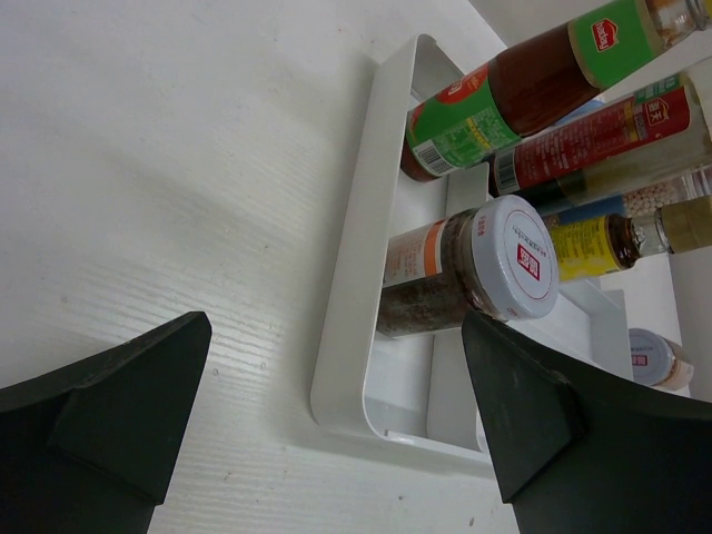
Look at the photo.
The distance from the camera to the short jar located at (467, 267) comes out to 0.200 metres.
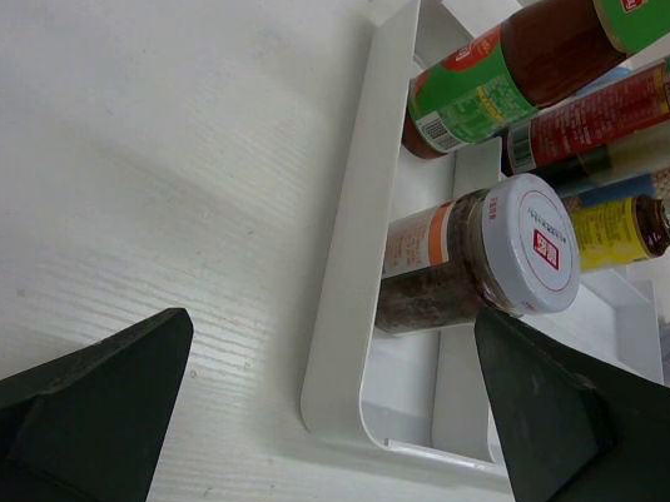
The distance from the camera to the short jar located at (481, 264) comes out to 0.197 metres.
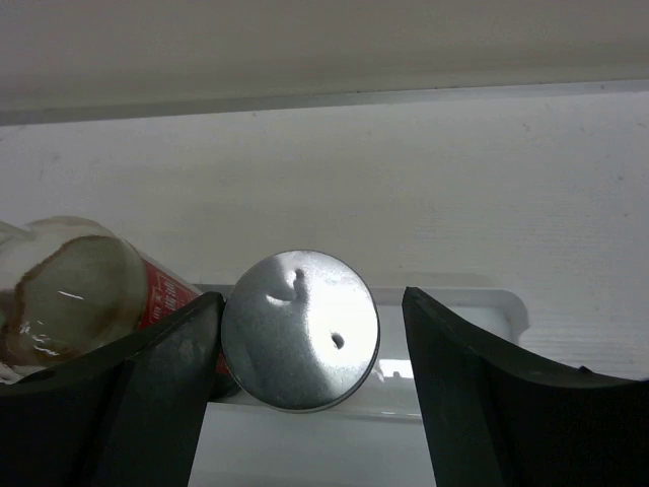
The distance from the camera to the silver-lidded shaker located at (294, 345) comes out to 0.121 metres.
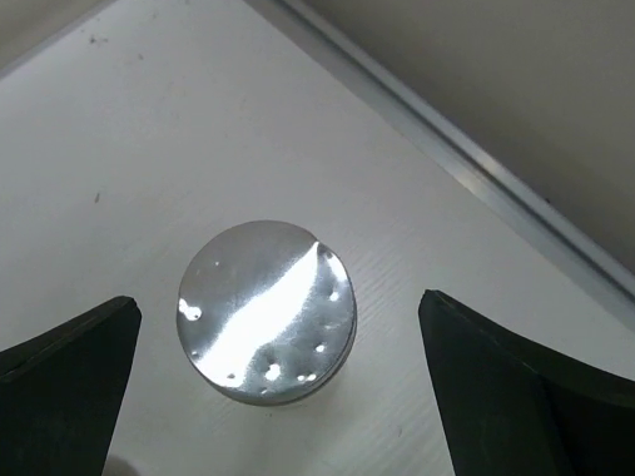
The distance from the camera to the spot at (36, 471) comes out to 0.088 metres.
